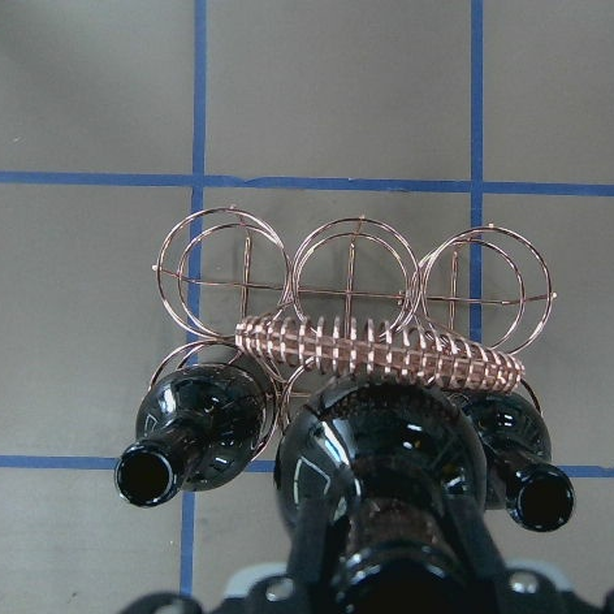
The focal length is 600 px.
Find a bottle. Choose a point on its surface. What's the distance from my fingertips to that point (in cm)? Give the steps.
Where the fingertips would meet: at (386, 534), depth ≈ 16.0 cm
Bottle: at (200, 416), depth ≈ 31.5 cm
Ahead = object depth − fingertip depth = 31.5 − 16.0 = 15.5 cm
Right of the fingertips ≈ -8.7 cm
Down from the fingertips ≈ -0.3 cm
Total distance = √(ahead² + right² + down²) = √(15.5² + (-8.7)² + (-0.3)²) = 17.8 cm
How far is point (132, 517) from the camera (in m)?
0.50
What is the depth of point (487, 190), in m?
0.51
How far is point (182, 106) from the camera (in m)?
0.51
